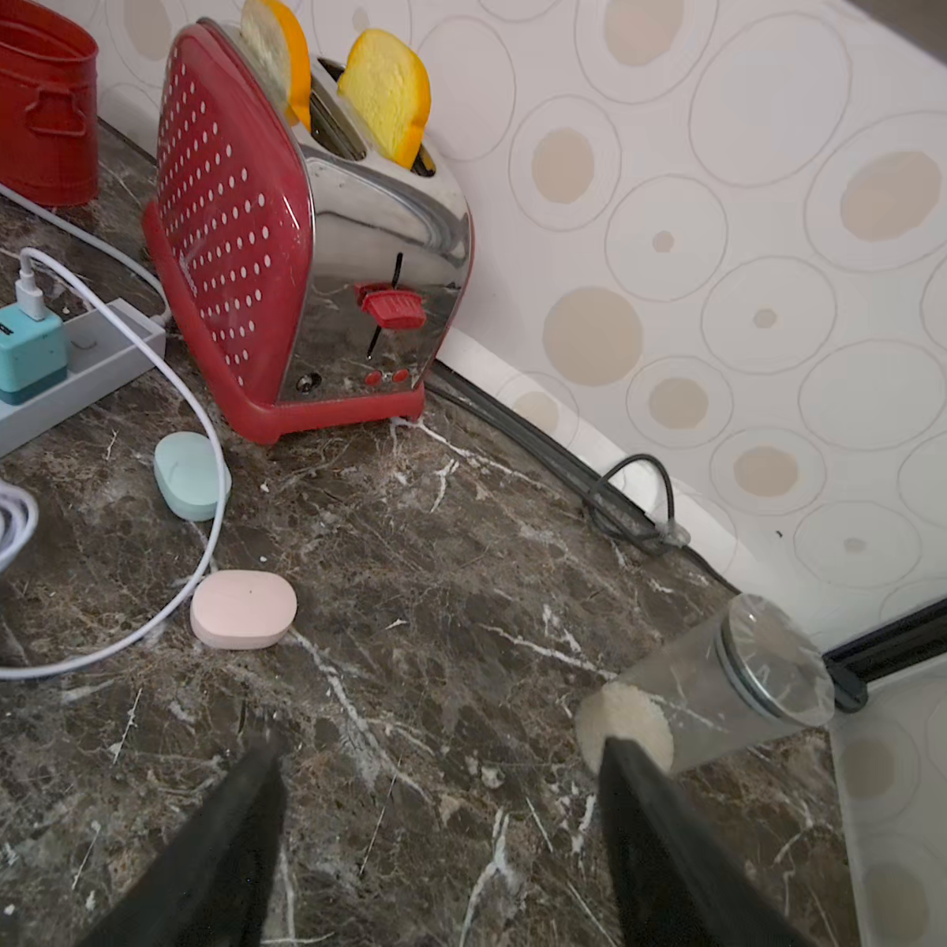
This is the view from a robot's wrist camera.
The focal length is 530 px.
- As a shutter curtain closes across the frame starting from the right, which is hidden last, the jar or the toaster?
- The toaster.
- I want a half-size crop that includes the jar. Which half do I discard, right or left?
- Left.
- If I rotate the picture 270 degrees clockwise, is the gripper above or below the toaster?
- Above.
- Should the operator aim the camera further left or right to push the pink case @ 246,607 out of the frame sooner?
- Right.
